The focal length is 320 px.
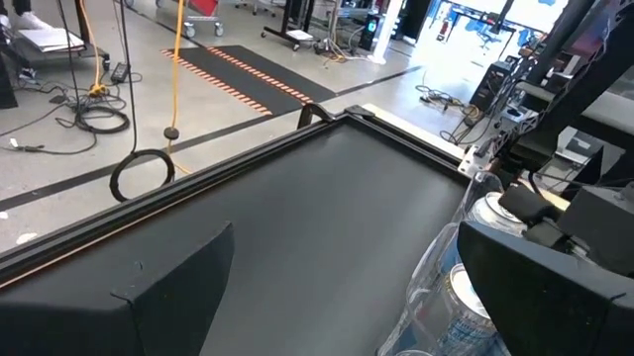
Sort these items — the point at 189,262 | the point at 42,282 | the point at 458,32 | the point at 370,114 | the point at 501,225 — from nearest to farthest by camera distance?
the point at 189,262, the point at 42,282, the point at 501,225, the point at 370,114, the point at 458,32

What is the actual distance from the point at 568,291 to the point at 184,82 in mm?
3171

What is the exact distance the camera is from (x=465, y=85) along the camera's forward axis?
15.394 feet

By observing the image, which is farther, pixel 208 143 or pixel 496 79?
pixel 496 79

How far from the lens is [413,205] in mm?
585

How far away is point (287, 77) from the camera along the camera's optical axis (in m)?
3.56

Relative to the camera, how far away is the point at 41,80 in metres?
2.22

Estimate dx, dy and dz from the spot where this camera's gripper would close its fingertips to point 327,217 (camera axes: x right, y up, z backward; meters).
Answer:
(0.002, -0.036, -0.394)

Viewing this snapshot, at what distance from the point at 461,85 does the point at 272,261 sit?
5.01m

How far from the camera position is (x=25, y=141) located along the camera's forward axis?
1704 mm

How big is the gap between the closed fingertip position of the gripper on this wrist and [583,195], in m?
0.19

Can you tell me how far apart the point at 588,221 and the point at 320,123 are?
0.57 metres

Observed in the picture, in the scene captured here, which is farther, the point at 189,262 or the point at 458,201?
the point at 458,201

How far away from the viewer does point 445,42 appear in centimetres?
494.1

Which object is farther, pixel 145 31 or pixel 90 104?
pixel 145 31

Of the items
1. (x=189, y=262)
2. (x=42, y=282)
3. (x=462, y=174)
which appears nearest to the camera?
(x=189, y=262)

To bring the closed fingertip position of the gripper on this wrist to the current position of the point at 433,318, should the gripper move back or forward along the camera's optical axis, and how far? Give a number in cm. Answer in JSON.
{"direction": "forward", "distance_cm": 15.6}

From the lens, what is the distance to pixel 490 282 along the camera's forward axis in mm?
90

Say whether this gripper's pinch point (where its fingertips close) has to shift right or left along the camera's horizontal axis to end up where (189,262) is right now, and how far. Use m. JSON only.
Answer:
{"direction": "left", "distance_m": 0.042}

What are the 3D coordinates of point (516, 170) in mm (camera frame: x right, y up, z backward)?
(387, 22, -627)

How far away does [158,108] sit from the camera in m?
2.34

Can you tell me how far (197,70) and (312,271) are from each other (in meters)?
3.18

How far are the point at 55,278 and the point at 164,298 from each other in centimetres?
35.4

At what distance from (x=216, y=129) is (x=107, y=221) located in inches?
81.14

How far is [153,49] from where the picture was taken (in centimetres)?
322.5

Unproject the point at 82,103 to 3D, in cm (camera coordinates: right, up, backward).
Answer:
(-157.8, 52.3, -211.9)

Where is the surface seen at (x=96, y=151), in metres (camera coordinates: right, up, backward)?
(-1.247, 0.167, -1.781)
